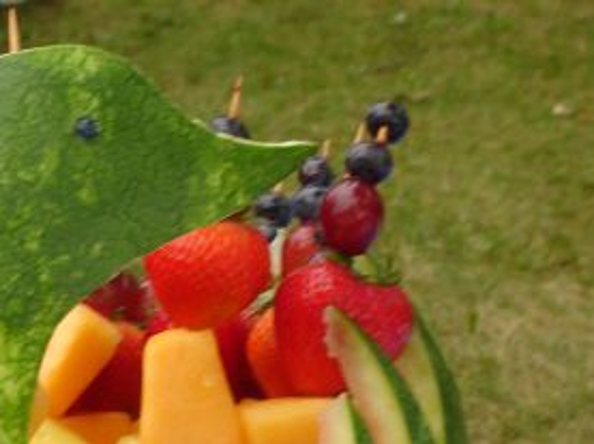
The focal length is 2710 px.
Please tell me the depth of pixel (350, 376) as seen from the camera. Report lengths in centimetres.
Around 90.2 cm.

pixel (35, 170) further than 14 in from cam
yes

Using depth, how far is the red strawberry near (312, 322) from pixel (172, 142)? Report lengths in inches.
About 3.0 in.

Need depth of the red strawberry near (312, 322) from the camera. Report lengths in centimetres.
Maybe 90.5 cm.

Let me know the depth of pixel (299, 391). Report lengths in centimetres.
Depth: 92.0 cm.

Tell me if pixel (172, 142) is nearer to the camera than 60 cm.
no

